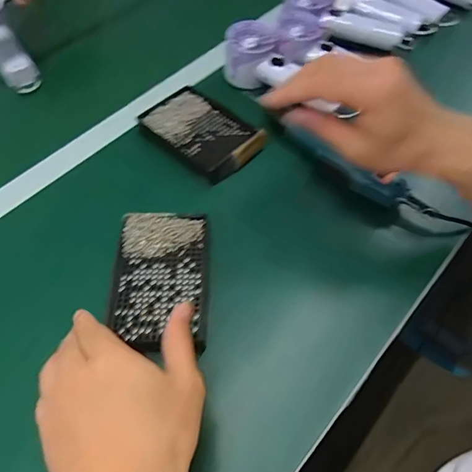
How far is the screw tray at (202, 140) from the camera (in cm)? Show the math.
Edges: (163, 99), (245, 164)
Physical span ≈ 12.8 cm
Apparent span = √((245 - 163)² + (164 - 99)²) = 105 px
Focal length ≈ 420 px
Depth = focal length · physical span / apparent span = 420 · 12.8 / 105 = 51.2 cm
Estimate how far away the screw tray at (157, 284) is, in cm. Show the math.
Edges: (152, 213), (152, 356)
Physical span ≈ 13.7 cm
Apparent span = 356 - 213 = 143 px
Depth = focal length · physical span / apparent span = 420 · 13.7 / 143 = 40.2 cm
